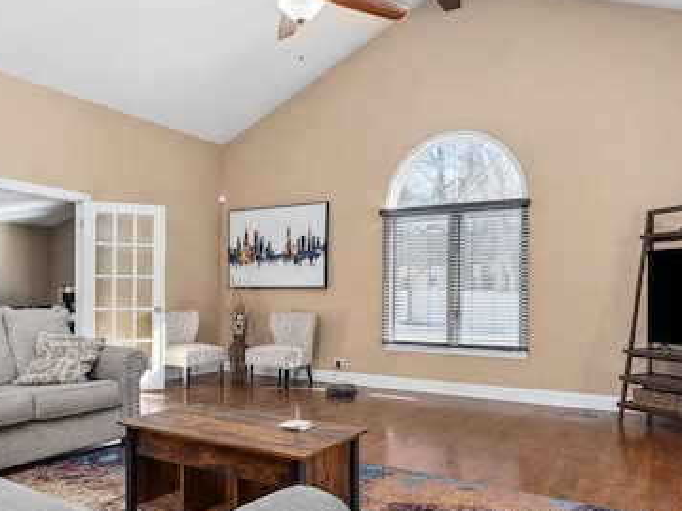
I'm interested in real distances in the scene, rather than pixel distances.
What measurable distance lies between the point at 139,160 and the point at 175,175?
1.69 feet

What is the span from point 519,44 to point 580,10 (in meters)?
0.57

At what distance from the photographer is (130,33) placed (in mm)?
5040

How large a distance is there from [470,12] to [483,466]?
4436 millimetres

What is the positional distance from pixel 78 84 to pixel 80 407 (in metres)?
3.36

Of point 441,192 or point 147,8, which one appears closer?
point 147,8

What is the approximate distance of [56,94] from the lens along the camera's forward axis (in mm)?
5441

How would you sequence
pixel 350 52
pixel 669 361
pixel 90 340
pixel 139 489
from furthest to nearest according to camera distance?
pixel 350 52, pixel 669 361, pixel 90 340, pixel 139 489

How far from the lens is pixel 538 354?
5288 mm

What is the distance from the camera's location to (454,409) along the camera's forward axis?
16.4 feet

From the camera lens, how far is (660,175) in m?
4.88

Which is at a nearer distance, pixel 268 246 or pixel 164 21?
pixel 164 21

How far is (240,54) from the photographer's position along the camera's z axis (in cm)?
583

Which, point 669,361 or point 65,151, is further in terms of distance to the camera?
point 65,151

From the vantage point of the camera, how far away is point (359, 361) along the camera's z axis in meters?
6.19

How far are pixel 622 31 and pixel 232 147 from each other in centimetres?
442

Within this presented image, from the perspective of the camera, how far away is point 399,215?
612cm

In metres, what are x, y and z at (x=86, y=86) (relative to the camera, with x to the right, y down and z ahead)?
(-2.41, -1.58, 5.51)

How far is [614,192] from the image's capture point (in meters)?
5.05

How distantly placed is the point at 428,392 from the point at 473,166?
7.64ft

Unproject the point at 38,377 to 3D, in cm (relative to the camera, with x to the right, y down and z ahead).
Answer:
(-187, 76, 350)

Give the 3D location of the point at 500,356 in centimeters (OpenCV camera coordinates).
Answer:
(153, 98, 547)

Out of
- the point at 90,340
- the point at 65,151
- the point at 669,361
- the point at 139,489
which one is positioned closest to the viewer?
the point at 139,489
